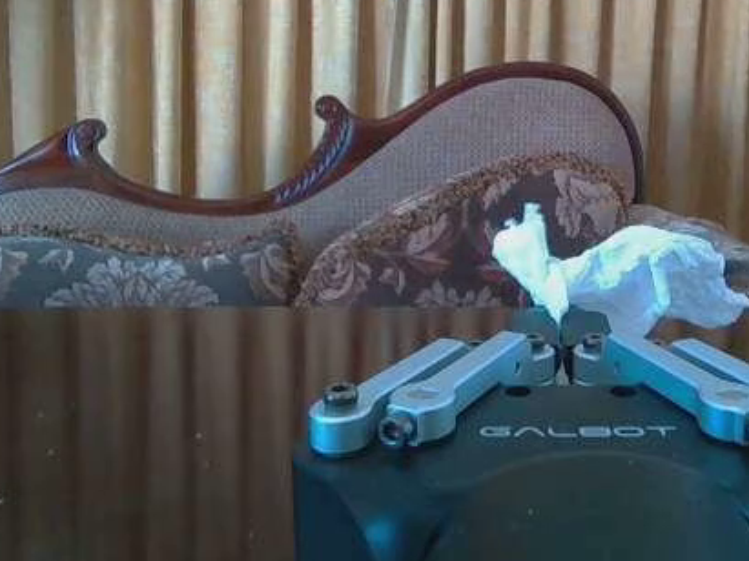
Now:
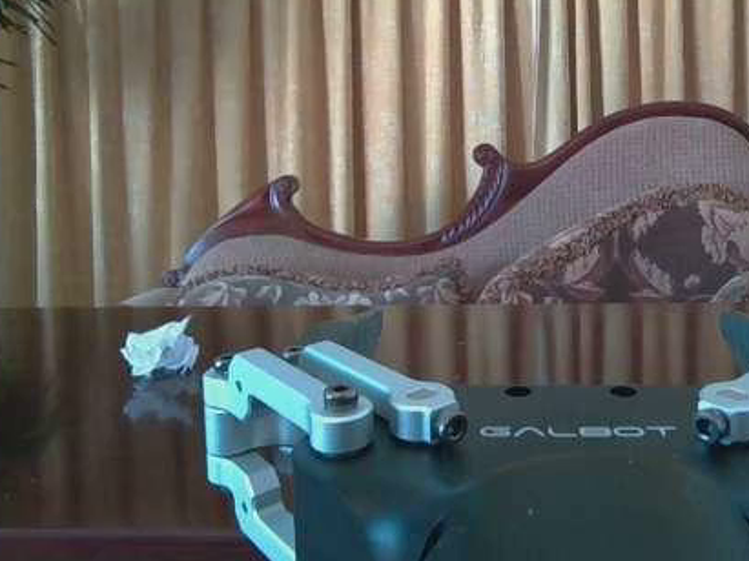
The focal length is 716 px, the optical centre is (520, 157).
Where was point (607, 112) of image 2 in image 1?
[467, 69]
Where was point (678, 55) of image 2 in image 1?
[545, 13]
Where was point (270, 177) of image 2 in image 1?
[77, 119]
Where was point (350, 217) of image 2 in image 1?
[176, 169]
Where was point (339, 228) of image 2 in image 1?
[161, 182]
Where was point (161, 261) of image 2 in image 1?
out of view
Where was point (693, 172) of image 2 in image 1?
[551, 138]
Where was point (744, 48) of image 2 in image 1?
[612, 11]
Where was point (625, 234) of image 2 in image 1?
[476, 202]
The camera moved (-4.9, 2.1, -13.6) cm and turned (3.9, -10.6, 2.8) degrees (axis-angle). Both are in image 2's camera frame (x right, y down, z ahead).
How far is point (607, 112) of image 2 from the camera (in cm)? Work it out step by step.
Same point in image 1: (467, 69)
Lens distortion: small
Corrected for the turn = (467, 69) rotated by (-3.9, 10.6, -2.8) degrees = (597, 118)
Shift in x = 597 − 607 = -10 px
Pixels from centre = 597 − 520 = 77 px
Depth = (focal length × move right − pixels from centre × move ahead) ÷ shift = (716 × (-4.9) − 77 × (-13.6)) ÷ (-10) = (-3508.4 − (-1047.2)) ÷ (-10) = -2461.2 ÷ (-10) = 246.1 cm
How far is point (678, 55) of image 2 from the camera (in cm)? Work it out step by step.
Same point in image 1: (545, 13)
Lens distortion: small
Corrected for the turn = (545, 13) rotated by (-3.9, 10.6, -2.8) degrees = (673, 56)
Shift in x = 673 − 678 = -5 px, too small to triangulate
Depth by eye ≈ 250.4 cm
